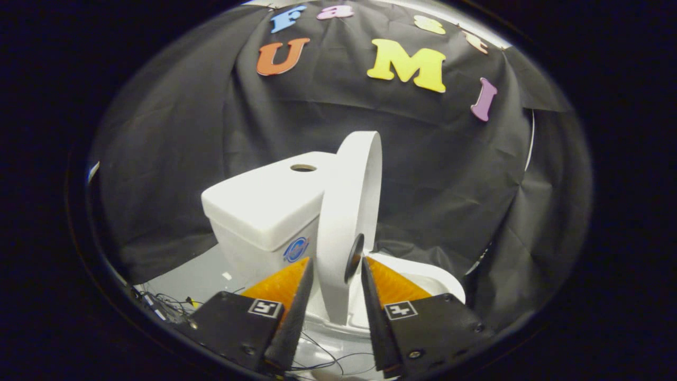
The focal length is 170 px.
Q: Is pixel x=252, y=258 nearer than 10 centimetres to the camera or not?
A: no
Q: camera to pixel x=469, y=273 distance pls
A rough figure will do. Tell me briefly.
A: 93 centimetres.
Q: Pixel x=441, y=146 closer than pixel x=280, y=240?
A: no
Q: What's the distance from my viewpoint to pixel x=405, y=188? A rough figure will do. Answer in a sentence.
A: Its depth is about 98 centimetres.
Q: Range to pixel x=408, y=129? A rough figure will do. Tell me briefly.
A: 81 centimetres from the camera.
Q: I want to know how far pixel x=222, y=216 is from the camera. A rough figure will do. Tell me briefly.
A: About 16 centimetres.
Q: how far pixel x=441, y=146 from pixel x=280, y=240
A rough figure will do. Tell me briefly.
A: 96 centimetres
